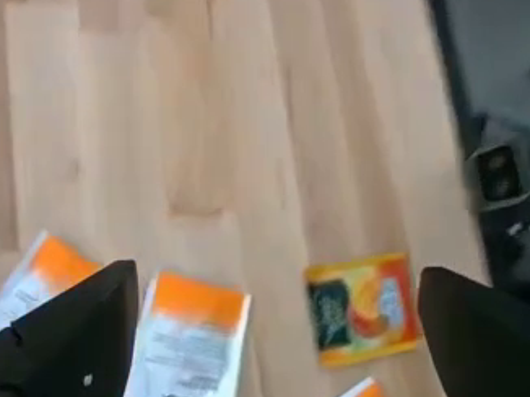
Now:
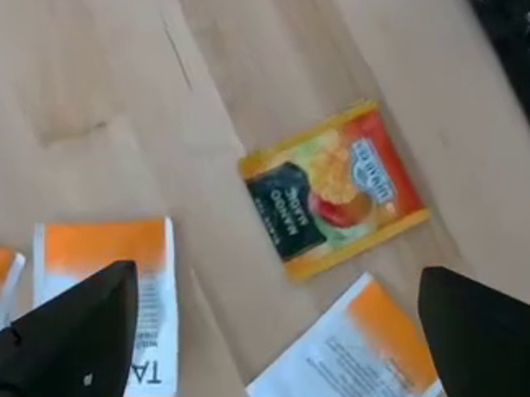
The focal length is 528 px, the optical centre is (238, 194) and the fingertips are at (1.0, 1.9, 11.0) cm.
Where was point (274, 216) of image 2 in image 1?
[320, 315]
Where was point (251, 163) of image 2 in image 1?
[313, 272]
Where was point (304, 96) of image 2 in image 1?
[358, 237]
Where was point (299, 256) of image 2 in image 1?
[331, 350]
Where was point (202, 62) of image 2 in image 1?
[296, 192]
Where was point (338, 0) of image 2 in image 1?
[393, 178]
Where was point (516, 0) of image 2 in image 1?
[505, 218]
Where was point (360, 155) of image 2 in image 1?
[387, 288]
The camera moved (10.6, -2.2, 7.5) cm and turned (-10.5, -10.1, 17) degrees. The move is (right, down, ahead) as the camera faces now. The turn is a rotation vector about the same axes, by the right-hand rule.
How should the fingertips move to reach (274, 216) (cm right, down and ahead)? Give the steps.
Match in image 1: (320, 315)
Lens distortion: small
With the camera's turn undone = (320, 315) rotated by (10.5, 10.1, -17) degrees = (434, 177)
Disparity in x = 434 - 274 = 160 px
Pixels from centre = 434 - 238 = 196 px
Depth = (focal length × move right - pixels from centre × move ahead) / disparity = (528 × 10.6 - 196 × 7.5) / 160 = (5596.8 - 1470) / 160 = 4126.8 / 160 = 25.8 cm
Right of the camera = (x - centre x) × depth / focal length = (274 - 238) × 25.8 / 528 = 1.8 cm
Down from the camera = (y - centre y) × depth / focal length = (216 - 194) × 25.8 / 528 = 1.1 cm
Offset = (right, down, depth) - fingertips = (1.8, 1.1, 25.8) - (1.0, 1.9, 11.0) = (0.8, -0.8, 14.8) cm
If I closed now, would that point be between the fingertips? no
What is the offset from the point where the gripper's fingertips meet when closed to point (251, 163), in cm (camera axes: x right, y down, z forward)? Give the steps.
Match in image 1: (313, 272)
Lens distortion: small
With the camera's turn undone = (313, 272) rotated by (10.5, 10.1, -17) degrees = (416, 137)
Disparity in x = 416 - 251 = 165 px
Pixels from centre = 416 - 238 = 178 px
Depth = (focal length × move right - pixels from centre × move ahead) / disparity = (528 × 10.6 - 178 × 7.5) / 165 = (5596.8 - 1335) / 165 = 4261.8 / 165 = 25.8 cm
Right of the camera = (x - centre x) × depth / focal length = (251 - 238) × 25.8 / 528 = 0.6 cm
Down from the camera = (y - centre y) × depth / focal length = (163 - 194) × 25.8 / 528 = -1.5 cm
Offset = (right, down, depth) - fingertips = (0.6, -1.5, 25.8) - (1.0, 1.9, 11.0) = (-0.4, -3.4, 14.8) cm
If I closed now, would that point be between the fingertips? no
